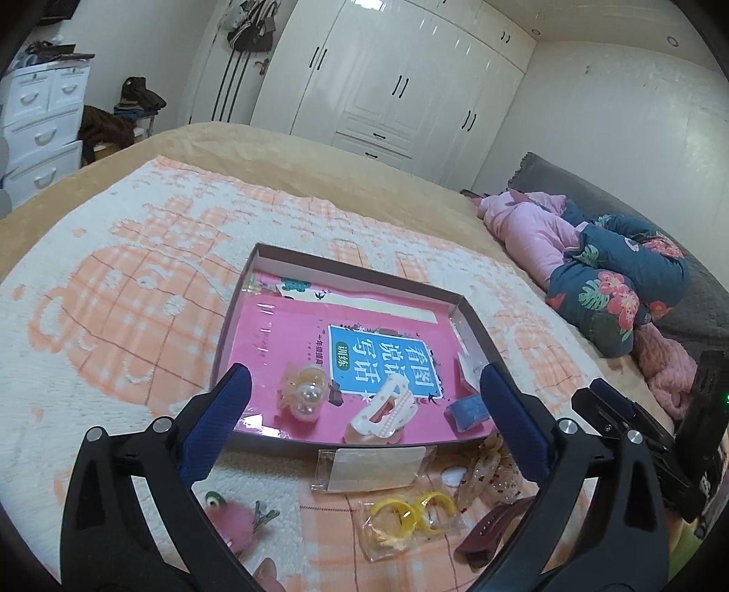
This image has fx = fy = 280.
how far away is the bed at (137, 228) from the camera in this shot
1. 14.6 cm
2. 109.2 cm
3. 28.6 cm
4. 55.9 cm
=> 3
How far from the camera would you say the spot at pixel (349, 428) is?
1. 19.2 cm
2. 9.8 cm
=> 1
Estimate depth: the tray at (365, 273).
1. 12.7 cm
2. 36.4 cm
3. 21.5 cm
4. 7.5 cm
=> 2
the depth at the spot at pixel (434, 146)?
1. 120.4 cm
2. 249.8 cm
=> 2
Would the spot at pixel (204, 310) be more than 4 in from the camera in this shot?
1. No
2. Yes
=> 2
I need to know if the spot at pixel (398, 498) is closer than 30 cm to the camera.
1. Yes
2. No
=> 1
